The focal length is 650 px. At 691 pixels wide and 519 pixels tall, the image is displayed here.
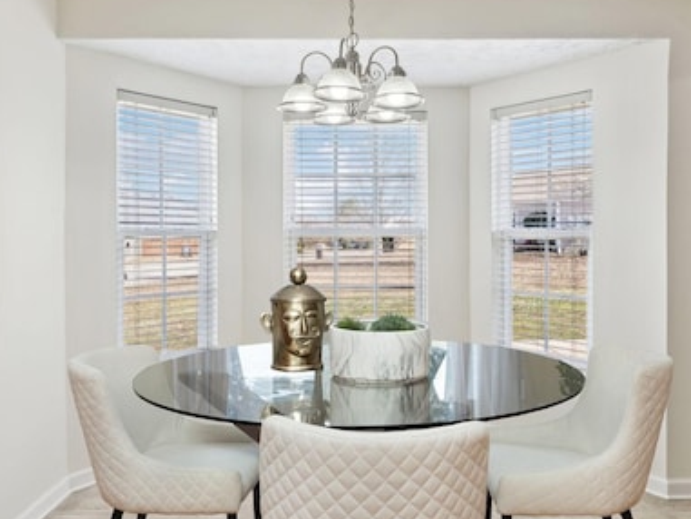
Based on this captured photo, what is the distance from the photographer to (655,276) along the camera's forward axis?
3.04m

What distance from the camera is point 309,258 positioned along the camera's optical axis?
4.05 meters

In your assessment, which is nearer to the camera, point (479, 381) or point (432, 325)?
point (479, 381)

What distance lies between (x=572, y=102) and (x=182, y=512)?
2761mm

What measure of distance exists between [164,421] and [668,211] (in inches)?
93.4

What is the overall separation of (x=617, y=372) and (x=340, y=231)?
216cm

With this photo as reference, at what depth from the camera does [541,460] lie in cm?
208

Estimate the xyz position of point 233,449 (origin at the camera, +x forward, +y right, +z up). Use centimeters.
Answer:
(219, -37, -63)

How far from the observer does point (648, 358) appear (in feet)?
6.72

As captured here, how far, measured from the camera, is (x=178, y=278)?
366 cm

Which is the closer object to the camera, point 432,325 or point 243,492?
point 243,492

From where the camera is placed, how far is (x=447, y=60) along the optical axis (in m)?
3.33

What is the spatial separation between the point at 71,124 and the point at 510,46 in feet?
6.95

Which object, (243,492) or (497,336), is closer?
(243,492)

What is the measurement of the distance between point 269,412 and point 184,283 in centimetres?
220

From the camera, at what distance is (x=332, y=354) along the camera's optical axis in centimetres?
202

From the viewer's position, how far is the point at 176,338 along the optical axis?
364 centimetres

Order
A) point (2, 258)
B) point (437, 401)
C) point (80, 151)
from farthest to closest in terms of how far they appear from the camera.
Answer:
1. point (80, 151)
2. point (2, 258)
3. point (437, 401)

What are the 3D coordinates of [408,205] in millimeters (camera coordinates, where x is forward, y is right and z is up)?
(4034, 397, 335)

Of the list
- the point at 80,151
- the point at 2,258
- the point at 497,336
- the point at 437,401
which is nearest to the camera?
the point at 437,401

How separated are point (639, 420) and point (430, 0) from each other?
2030 millimetres

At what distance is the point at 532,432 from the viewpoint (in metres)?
2.32

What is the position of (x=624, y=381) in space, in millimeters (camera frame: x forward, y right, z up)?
(2129, 919, -401)
